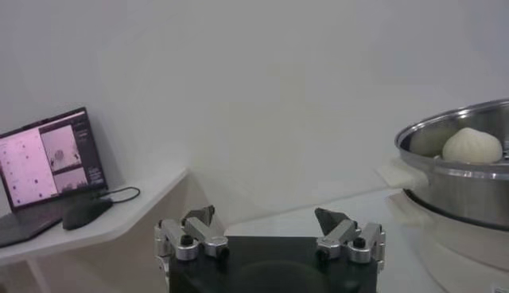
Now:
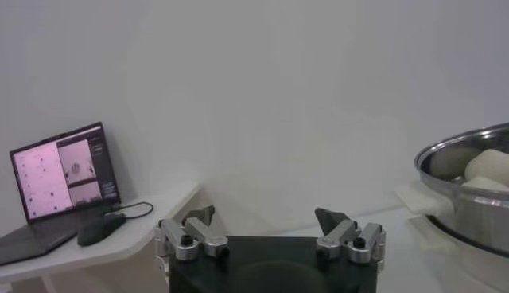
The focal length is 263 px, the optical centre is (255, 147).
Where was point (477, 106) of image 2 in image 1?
[458, 89]
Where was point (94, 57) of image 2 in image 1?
[75, 40]
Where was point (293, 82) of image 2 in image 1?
[280, 65]
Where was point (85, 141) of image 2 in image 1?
[69, 127]
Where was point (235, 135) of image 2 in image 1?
[222, 119]
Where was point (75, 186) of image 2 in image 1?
[59, 173]
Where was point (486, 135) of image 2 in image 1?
[463, 115]
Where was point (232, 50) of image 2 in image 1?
[218, 33]
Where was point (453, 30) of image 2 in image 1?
[436, 13]
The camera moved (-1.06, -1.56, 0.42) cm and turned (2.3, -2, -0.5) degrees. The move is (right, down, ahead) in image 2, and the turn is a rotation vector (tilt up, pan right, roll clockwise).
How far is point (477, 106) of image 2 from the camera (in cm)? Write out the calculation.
Match in image 1: (458, 89)
Lens distortion: small
Without the rotation = (458, 89) rotated by (-2.3, 2, 0.5) degrees = (472, 100)
Parallax in y = 100 − 106 = -6 px, too small to triangulate
Depth ≈ 62.4 cm
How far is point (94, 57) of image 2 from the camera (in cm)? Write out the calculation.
Match in image 1: (75, 40)
Lens distortion: small
Without the rotation = (75, 40) rotated by (-2.3, 2, 0.5) degrees = (92, 53)
Parallax in y = 53 − 57 = -4 px, too small to triangulate
Depth ≈ 76.2 cm
